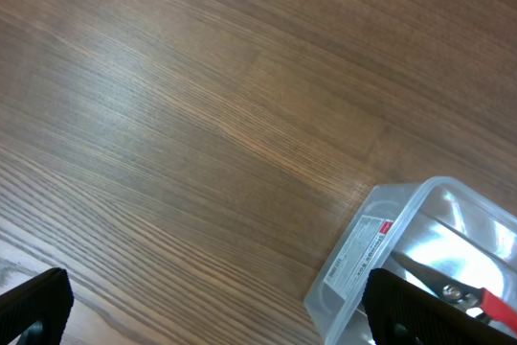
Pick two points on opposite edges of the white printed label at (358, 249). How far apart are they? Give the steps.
Physical size ≈ 7.8 cm
Opposite edges: (334, 289), (378, 217)
Size in the image = √((378 - 334)² + (289 - 217)²) = 84 px
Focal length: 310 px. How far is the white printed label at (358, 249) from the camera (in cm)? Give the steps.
Depth = focal length × physical size / size in the image = 310 × 7.8 / 84 = 28.8 cm
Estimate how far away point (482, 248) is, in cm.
35.5
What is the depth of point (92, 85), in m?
0.34
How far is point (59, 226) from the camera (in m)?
0.34
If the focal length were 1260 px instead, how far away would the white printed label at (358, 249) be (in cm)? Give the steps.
Depth = focal length × physical size / size in the image = 1260 × 7.8 / 84 = 117.0 cm
